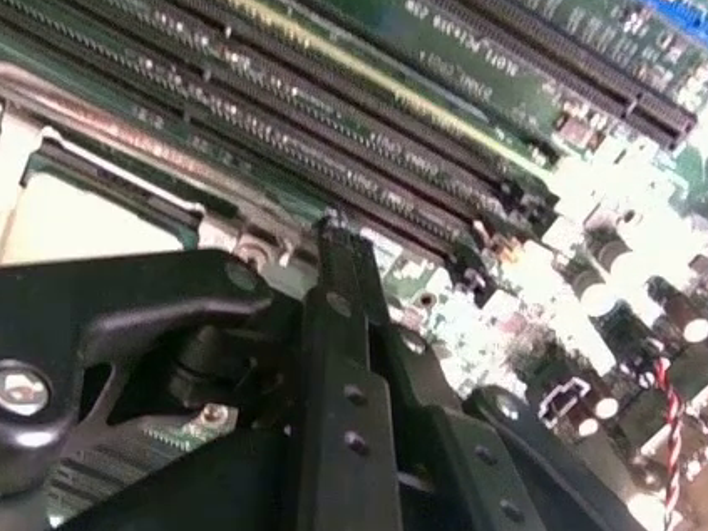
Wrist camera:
the cpu at 84,220 distance from lens: 0.148 meters
the spot at 528,260 distance from lens: 0.148 meters
the spot at 462,362 distance from lens: 0.182 meters
the spot at 143,456 distance from lens: 0.189 meters
the spot at 168,451 distance from lens: 0.189 meters
the spot at 579,329 distance from lens: 0.178 meters
measured distance the spot at 579,329 to the cpu at 84,220: 0.127 meters
